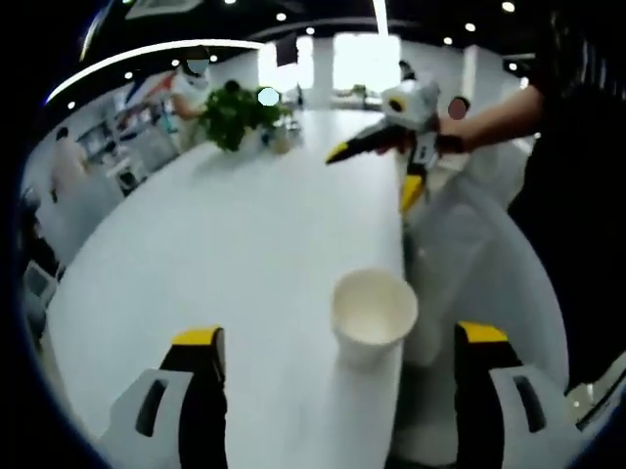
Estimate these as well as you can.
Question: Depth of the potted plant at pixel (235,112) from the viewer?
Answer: 0.540 m.

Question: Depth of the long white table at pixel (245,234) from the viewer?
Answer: 0.393 m.

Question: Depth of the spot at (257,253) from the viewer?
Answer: 0.356 m.

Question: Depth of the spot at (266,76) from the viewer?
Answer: 3.723 m.

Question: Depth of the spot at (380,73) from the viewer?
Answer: 3.557 m.

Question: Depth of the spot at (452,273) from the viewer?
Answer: 0.259 m.

